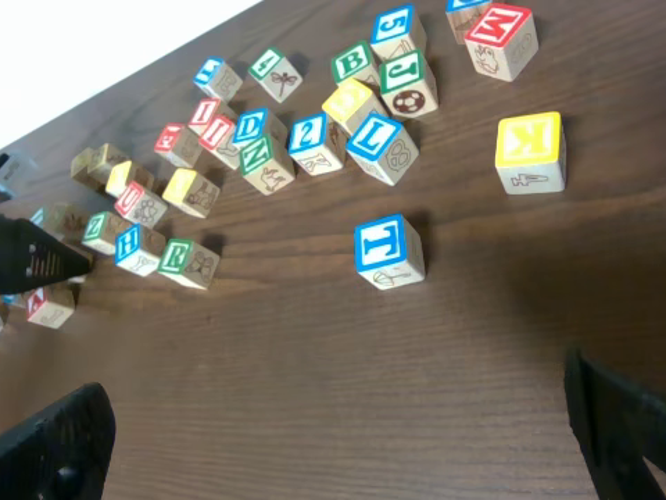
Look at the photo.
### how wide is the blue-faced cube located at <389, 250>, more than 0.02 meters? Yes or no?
Yes

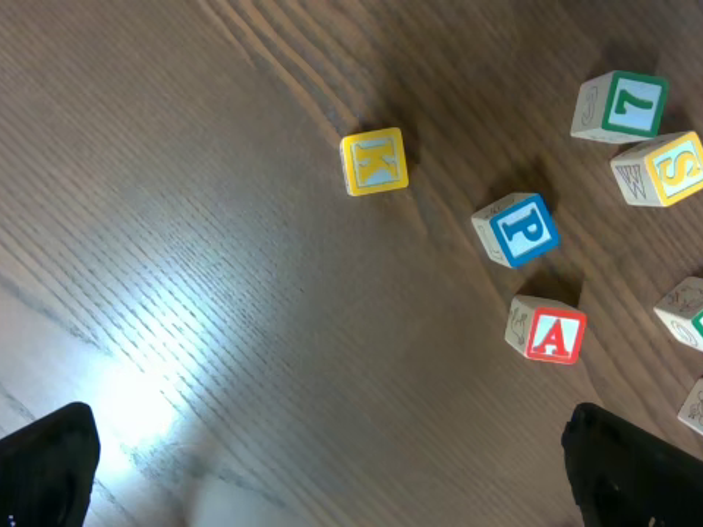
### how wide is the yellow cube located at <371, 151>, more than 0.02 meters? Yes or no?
Yes

